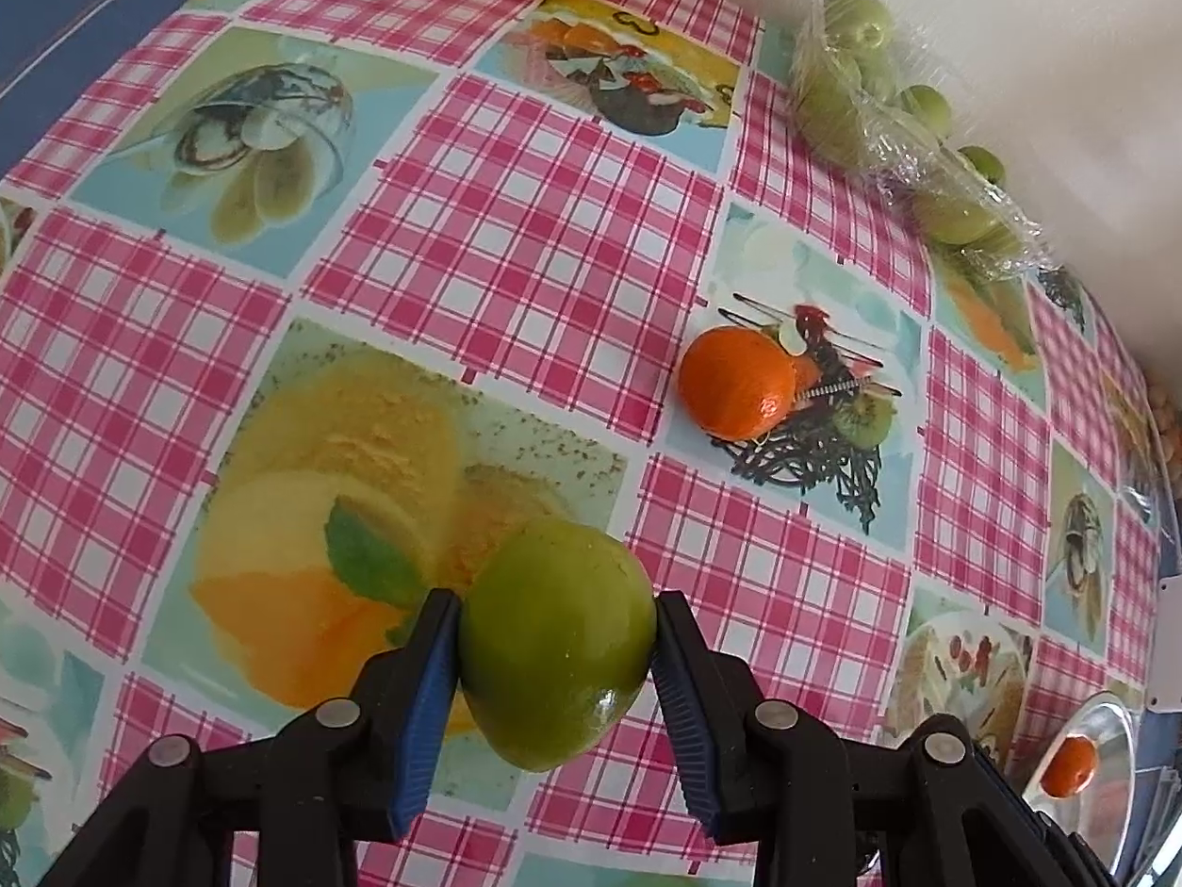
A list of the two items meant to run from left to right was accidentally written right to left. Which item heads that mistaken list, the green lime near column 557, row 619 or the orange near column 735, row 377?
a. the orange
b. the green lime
a.
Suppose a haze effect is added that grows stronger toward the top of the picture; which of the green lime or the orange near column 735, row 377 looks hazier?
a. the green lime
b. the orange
b.
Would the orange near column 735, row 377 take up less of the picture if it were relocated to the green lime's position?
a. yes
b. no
b.
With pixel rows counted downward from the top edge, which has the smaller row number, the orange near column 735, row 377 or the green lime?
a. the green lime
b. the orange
b.
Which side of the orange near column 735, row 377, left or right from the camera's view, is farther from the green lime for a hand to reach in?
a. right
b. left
a.
